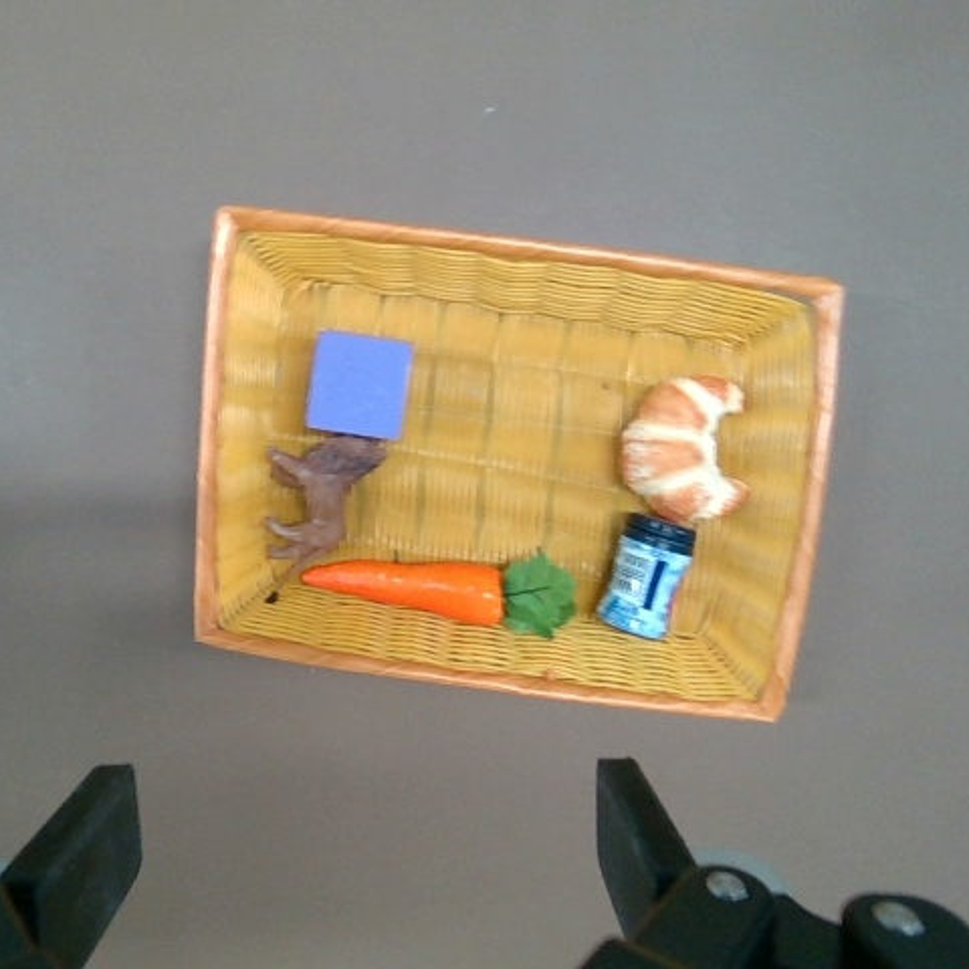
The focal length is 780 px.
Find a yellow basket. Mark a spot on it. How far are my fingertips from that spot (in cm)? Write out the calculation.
Where the fingertips would meet: pixel (371, 772), depth ≈ 16.4 cm
Yellow basket: pixel (542, 342), depth ≈ 54.5 cm
Ahead = object depth − fingertip depth = 54.5 − 16.4 = 38.1 cm
Right of the fingertips ≈ 9.4 cm
Down from the fingertips ≈ -16.1 cm
Total distance = √(ahead² + right² + down²) = √(38.1² + 9.4² + (-16.1)²) = 42.4 cm
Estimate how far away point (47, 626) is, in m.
0.583
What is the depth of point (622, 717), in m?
0.577
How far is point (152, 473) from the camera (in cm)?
56.9
